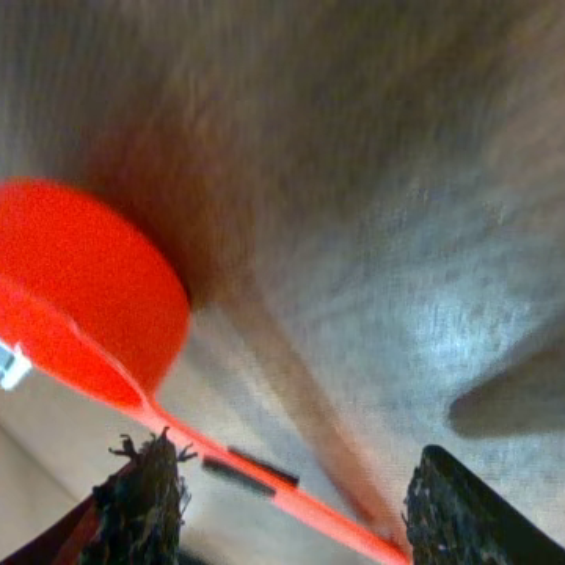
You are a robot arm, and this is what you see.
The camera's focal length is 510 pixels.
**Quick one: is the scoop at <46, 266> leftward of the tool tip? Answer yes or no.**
Yes.

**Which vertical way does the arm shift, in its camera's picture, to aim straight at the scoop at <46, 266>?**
Up.

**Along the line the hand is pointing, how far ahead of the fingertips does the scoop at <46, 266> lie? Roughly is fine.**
0.02 m.

